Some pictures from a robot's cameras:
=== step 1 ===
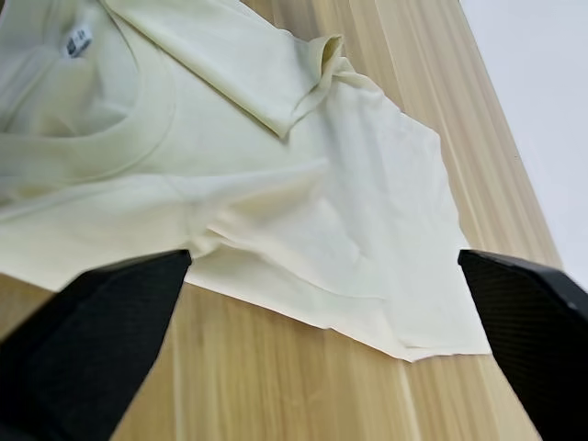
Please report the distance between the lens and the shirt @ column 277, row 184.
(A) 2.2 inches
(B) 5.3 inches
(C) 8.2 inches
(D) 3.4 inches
C
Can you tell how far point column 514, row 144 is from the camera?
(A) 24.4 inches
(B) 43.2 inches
A
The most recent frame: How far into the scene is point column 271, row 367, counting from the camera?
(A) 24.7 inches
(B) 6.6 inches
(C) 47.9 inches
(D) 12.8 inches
B
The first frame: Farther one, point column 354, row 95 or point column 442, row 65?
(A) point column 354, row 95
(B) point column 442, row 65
B
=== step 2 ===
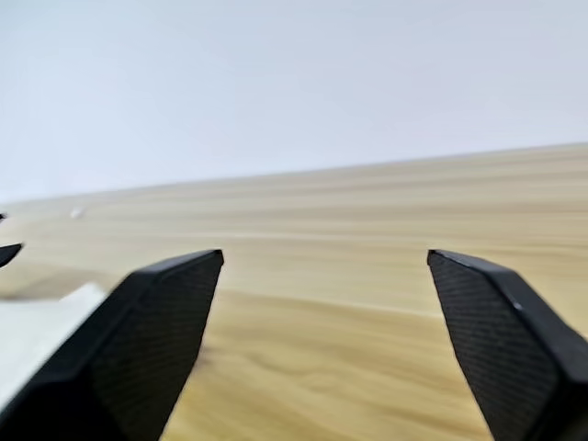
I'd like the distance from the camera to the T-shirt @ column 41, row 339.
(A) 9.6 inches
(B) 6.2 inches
A
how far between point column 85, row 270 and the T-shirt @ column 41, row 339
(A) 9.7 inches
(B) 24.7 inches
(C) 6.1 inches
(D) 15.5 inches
C
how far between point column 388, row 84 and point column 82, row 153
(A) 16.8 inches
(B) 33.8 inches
B
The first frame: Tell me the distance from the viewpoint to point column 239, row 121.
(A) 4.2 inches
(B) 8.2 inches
B
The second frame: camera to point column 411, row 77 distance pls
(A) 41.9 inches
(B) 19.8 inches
B
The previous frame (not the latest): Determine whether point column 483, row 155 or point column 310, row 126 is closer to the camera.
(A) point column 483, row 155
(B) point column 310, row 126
B
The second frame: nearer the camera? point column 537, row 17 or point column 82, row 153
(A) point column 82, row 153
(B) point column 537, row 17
B
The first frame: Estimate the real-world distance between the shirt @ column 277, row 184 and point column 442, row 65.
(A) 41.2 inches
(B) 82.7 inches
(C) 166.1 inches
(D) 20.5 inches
D
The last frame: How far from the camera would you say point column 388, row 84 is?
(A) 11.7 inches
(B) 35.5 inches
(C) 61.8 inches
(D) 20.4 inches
D
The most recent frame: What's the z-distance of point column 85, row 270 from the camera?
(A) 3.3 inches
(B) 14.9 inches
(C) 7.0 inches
B
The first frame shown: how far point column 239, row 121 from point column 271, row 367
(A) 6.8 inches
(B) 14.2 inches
A
